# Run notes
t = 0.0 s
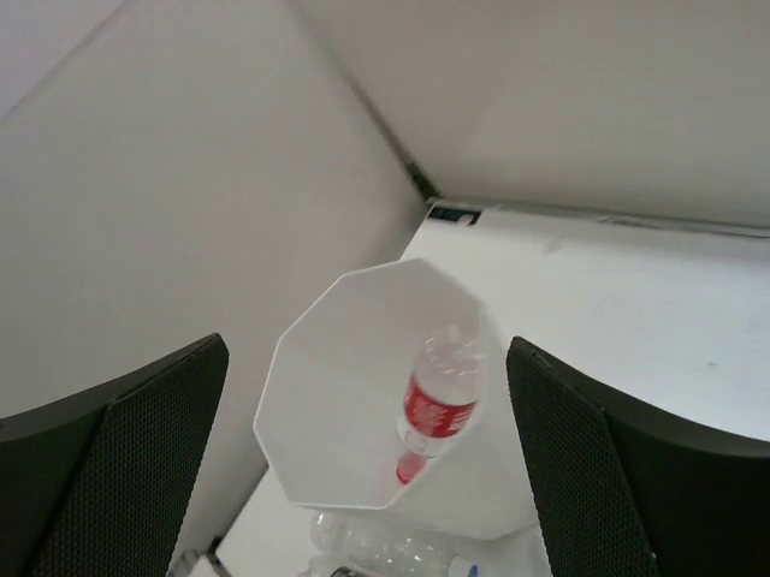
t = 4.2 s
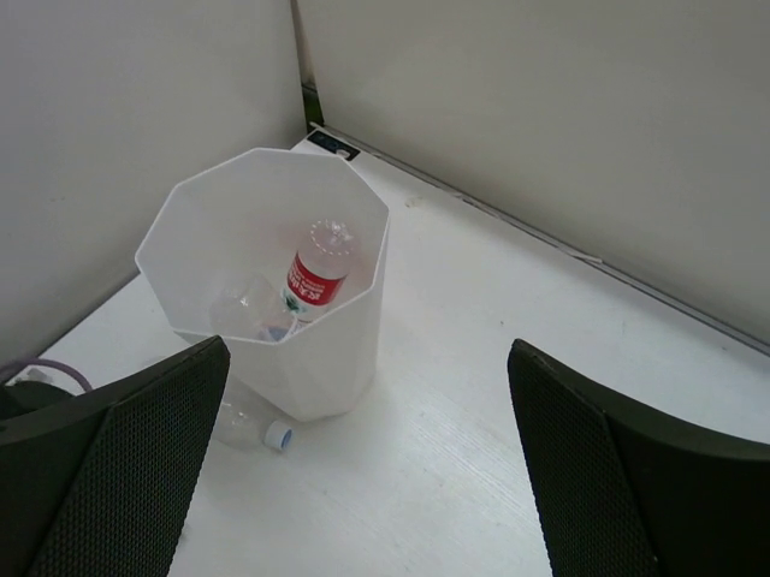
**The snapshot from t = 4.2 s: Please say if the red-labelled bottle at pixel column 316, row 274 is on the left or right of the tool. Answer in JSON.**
{"estimate": "left"}

